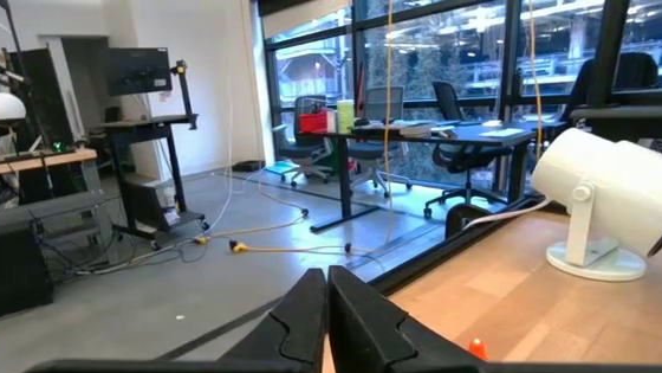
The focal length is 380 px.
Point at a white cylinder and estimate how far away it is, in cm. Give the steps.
Location: (624, 169)
Edges: (592, 214), (635, 144)
Size in pixels = sqrt((635 - 592)^2 + (214 - 144)^2) = 82 px
Real size ≈ 9.1 cm
Depth = focal length * real size / size in pixels = 380 * 9.1 / 82 = 42.2 cm
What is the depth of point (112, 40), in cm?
456.8
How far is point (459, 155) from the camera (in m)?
2.625
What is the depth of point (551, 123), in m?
2.313
